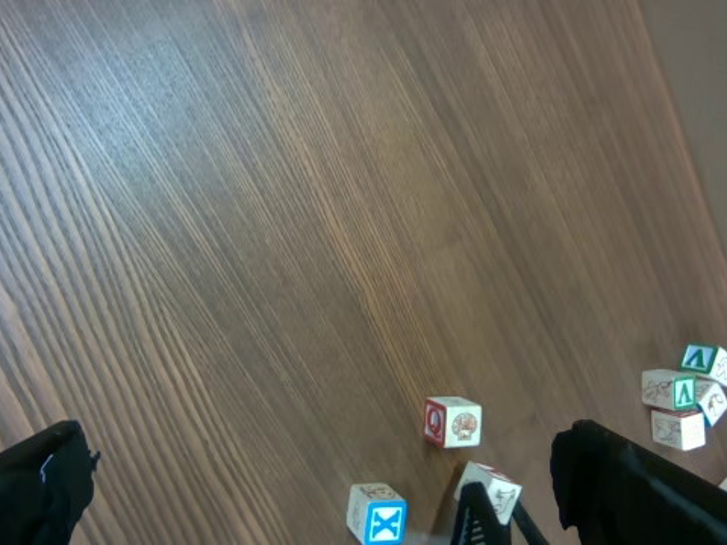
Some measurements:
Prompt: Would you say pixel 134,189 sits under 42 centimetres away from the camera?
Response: Yes.

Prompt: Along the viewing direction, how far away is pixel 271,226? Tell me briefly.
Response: About 33.3 centimetres from the camera.

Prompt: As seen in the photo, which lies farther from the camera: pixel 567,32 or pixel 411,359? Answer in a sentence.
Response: Pixel 567,32 is farther.

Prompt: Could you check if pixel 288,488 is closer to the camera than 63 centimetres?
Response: Yes.

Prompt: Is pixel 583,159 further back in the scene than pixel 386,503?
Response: Yes.

